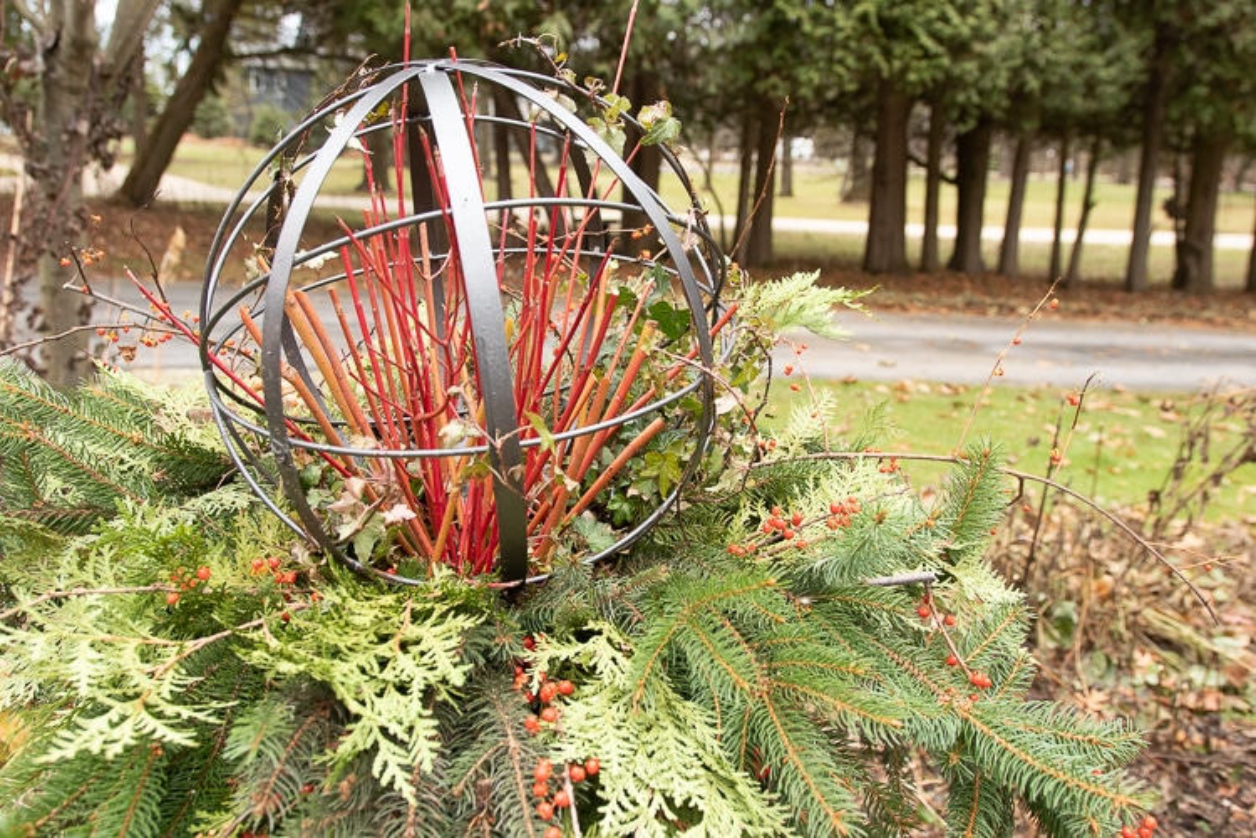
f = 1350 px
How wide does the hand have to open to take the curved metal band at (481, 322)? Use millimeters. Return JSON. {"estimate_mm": 21}
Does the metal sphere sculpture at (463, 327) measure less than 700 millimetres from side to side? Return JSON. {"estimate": true}
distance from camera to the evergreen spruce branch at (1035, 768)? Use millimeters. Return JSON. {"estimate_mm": 961}
